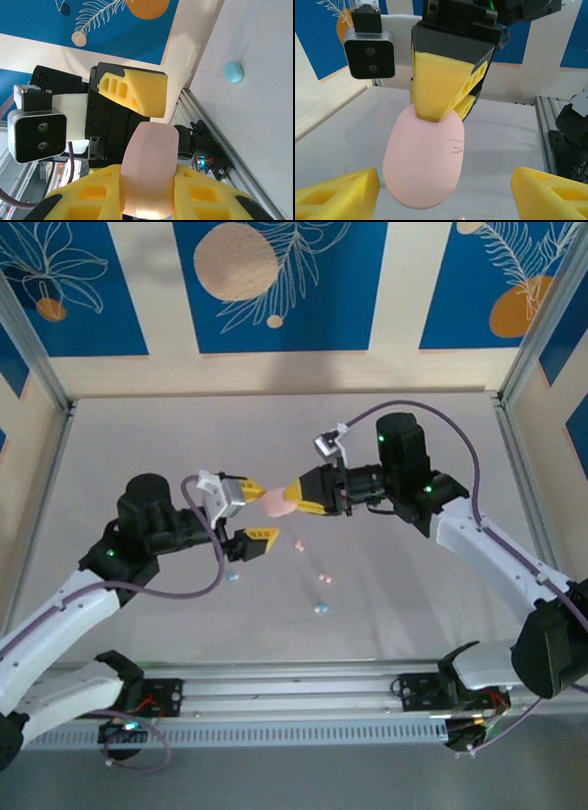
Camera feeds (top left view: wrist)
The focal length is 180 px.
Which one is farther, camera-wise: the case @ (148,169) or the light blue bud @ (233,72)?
light blue bud
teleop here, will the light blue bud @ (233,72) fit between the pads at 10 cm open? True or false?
true
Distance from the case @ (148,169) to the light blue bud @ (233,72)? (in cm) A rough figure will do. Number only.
44
